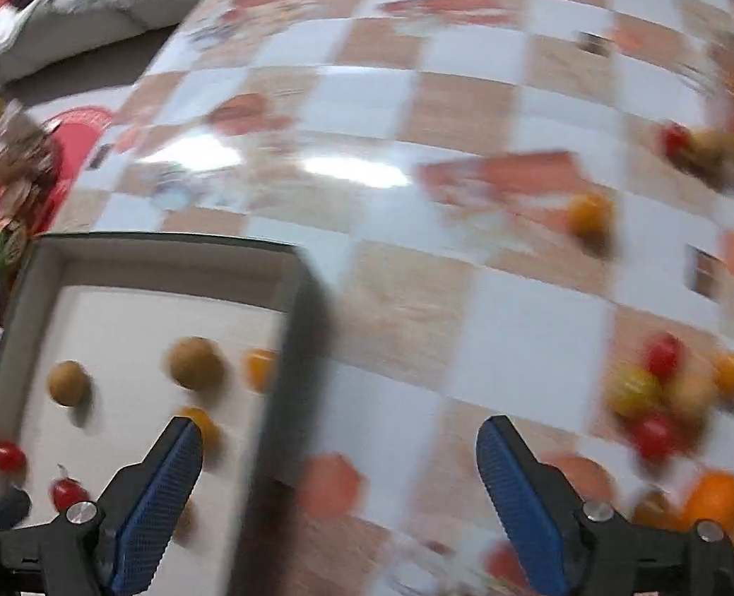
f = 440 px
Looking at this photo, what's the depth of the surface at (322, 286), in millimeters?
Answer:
It's 218 millimeters away.
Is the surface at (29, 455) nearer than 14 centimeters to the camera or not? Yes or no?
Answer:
no
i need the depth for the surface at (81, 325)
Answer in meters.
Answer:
Depth: 0.242 meters.
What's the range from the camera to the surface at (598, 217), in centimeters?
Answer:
Roughly 18.5 centimeters.
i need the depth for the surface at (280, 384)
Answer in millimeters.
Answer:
Close to 180 millimeters.
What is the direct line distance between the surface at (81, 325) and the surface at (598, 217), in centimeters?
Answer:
~30.8 centimeters
